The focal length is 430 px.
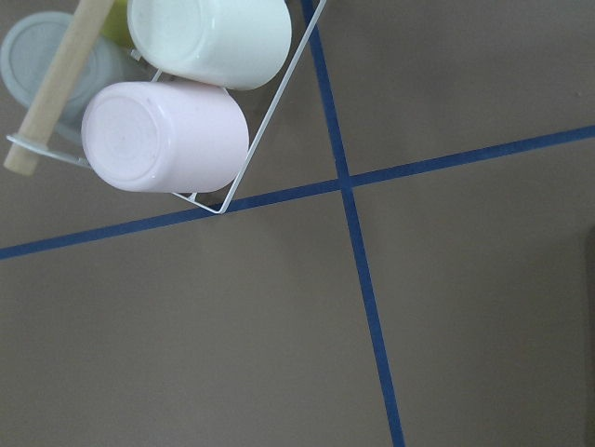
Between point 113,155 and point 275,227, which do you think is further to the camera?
point 275,227

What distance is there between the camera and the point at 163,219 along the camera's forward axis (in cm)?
38.6

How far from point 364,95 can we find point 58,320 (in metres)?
0.34

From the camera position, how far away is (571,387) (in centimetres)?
36.0

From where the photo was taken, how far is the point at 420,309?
0.37m

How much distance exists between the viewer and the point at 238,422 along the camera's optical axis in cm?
38.1

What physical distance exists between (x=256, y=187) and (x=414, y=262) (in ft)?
0.50

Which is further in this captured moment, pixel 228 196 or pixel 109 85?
pixel 228 196

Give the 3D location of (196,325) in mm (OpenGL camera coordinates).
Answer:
(-90, -88, -384)

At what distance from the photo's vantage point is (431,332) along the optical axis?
1.210ft

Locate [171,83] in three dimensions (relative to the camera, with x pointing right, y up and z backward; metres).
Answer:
(-0.072, 0.081, -0.246)

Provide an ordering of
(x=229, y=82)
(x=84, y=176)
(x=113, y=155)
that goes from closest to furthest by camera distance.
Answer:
(x=113, y=155), (x=229, y=82), (x=84, y=176)

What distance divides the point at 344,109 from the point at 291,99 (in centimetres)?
4.7

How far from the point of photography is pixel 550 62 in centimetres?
36.2

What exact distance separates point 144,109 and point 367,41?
0.23 meters

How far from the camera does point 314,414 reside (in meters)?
0.38

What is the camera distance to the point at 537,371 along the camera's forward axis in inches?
14.27

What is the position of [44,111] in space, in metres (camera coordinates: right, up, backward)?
(-0.127, 0.058, -0.216)

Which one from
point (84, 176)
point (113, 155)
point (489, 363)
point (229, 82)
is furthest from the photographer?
point (84, 176)

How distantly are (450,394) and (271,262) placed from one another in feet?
0.62

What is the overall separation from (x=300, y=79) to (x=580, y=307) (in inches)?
12.02

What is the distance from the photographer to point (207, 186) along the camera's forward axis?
0.28 m

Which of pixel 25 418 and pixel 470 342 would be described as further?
pixel 25 418
